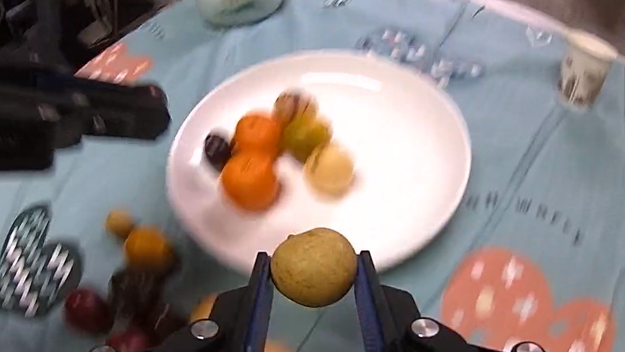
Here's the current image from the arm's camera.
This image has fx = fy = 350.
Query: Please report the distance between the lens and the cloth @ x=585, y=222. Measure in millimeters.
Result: Depth: 245 mm.
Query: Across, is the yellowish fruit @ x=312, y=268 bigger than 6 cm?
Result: No
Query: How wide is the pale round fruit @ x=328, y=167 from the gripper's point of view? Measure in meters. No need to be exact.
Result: About 0.04 m, judging by the image.
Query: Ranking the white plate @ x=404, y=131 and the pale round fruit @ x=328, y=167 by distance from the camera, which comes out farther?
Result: The white plate, by depth.
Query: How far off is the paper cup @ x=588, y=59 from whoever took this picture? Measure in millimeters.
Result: Somewhere near 286 mm.
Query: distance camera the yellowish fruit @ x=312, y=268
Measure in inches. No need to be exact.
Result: Roughly 4 in from the viewpoint.
